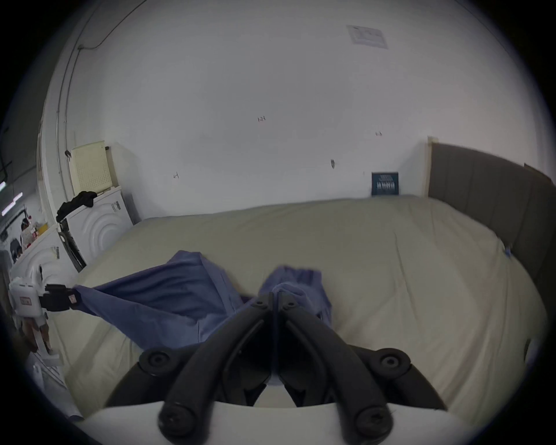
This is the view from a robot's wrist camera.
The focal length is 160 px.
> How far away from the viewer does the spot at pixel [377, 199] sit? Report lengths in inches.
28.8
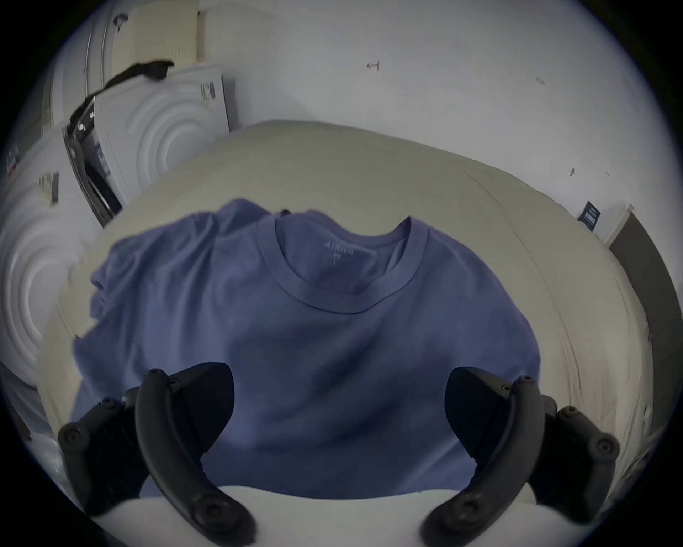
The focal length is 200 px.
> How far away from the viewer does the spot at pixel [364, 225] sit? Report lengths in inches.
8.8
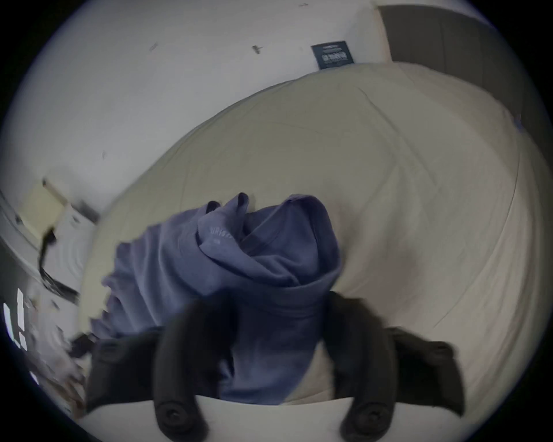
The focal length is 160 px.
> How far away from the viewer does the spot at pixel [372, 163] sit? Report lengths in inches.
5.7
